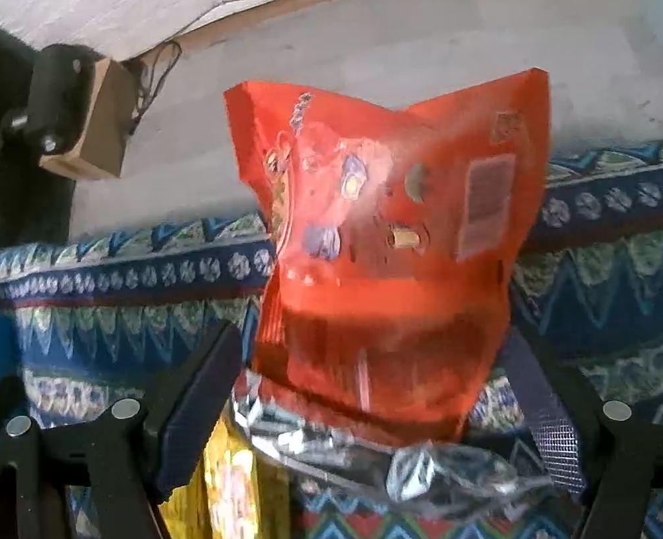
1. Find the distance between point 211,227 and point 195,519. Give it in m. No need to be exact. Answer in JSON.
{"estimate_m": 0.15}
2. Could you tell me how far apart point 351,155 and point 335,262 really are? Give it in m. No need to be exact. Answer in JSON.
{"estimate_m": 0.03}
3. Depth-wise, which is further back, point 254,50 or point 418,21? Answer in JSON.
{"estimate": "point 254,50"}
4. By what amount is point 211,227 deeper than point 351,155? Give it in m. No need to be exact. Answer in JSON.
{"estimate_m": 0.09}
5. Give me the depth of point 335,262. Give it in m. No need to be exact. Answer in JSON.
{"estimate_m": 0.11}
6. In this image, which is closer: point 472,183 or point 195,519? Answer in JSON.
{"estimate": "point 472,183"}
